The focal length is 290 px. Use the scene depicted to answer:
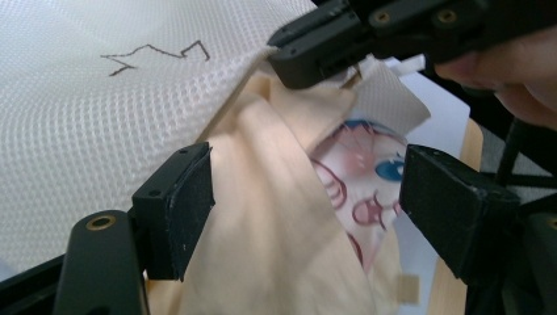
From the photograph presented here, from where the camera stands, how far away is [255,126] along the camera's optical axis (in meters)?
0.13

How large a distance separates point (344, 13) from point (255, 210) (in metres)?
0.09

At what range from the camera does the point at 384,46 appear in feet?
0.39

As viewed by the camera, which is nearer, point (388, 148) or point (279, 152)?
point (279, 152)

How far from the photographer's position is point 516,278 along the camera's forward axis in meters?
0.06

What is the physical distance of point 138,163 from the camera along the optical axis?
0.12m

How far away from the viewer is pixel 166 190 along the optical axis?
0.216 feet

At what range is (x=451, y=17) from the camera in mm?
106

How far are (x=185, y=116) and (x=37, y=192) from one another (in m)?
0.08

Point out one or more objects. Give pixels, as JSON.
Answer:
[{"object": "garment", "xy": [276, 251]}]

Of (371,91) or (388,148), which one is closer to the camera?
(388,148)

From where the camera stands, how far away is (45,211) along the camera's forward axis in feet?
0.43

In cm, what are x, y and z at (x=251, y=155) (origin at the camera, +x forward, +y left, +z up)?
(12.9, 1.2, 0.1)

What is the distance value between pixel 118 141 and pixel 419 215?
126 mm

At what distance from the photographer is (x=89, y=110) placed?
5.35 inches

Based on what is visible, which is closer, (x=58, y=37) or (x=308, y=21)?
(x=308, y=21)

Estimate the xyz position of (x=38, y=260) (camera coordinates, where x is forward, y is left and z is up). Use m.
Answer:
(0.124, 0.105, -0.045)
